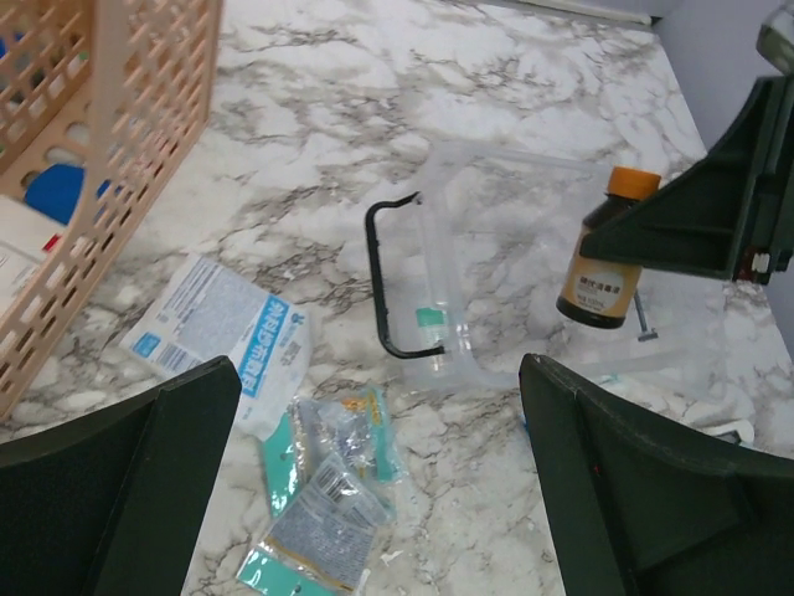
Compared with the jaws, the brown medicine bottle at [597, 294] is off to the right.
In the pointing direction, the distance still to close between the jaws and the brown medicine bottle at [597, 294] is 0.118 m.
